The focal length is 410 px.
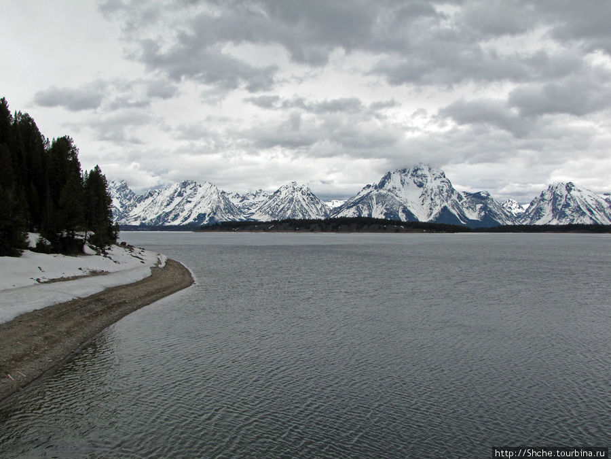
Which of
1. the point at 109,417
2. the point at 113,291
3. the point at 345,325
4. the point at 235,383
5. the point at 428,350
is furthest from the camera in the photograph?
the point at 113,291

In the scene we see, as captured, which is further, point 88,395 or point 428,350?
point 428,350

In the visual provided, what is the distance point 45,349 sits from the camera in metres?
24.5

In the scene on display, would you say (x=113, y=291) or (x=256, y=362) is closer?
(x=256, y=362)

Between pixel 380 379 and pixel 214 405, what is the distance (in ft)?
27.7

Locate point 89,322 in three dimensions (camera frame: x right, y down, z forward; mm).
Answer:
(-16836, 7265, 31844)

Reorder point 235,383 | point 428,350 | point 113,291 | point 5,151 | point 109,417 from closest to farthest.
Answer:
1. point 109,417
2. point 235,383
3. point 428,350
4. point 113,291
5. point 5,151

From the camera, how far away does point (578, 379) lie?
68.8 ft

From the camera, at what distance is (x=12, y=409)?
16.9 metres

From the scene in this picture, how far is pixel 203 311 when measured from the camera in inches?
1473

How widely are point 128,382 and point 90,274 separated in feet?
112

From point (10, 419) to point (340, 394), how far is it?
13.5 metres

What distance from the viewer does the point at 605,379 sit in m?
21.0

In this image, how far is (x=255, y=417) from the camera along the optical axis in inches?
656

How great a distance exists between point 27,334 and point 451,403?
25.2 meters

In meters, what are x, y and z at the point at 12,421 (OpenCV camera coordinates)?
(-11.31, 7.42, 15.74)

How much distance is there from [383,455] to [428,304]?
28818 millimetres

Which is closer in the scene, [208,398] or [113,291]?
[208,398]

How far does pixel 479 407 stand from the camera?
17641 mm

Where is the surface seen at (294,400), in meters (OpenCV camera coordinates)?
(-0.47, 7.63, 18.19)

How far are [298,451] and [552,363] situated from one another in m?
17.2

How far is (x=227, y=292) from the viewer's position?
4962 cm

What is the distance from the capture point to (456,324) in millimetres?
32625
